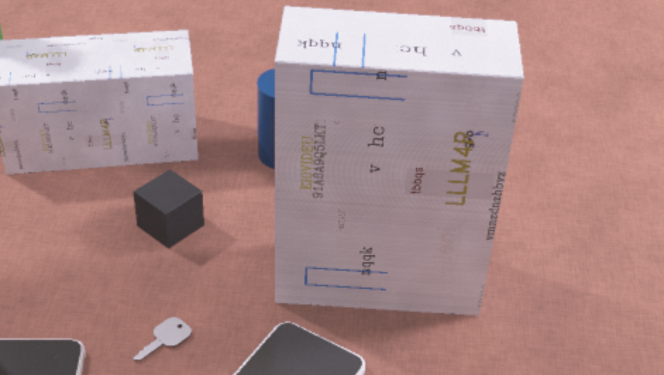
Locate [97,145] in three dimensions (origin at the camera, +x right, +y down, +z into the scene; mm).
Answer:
(-190, -34, 867)

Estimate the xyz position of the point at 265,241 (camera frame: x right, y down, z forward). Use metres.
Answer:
(-0.051, 0.042, 0.824)

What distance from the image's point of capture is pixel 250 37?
3.399 ft

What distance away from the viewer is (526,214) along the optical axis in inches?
33.74

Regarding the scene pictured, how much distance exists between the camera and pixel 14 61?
2.749ft

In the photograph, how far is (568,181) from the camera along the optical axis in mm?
891

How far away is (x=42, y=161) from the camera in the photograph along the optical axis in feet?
2.849

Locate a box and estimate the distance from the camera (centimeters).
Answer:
(391, 157), 67.9 centimeters

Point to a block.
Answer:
(169, 209)

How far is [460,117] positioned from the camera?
654 millimetres

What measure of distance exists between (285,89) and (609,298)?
1.020 ft

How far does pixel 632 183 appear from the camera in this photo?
0.891m

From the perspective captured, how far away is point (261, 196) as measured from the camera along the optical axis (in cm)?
86.3
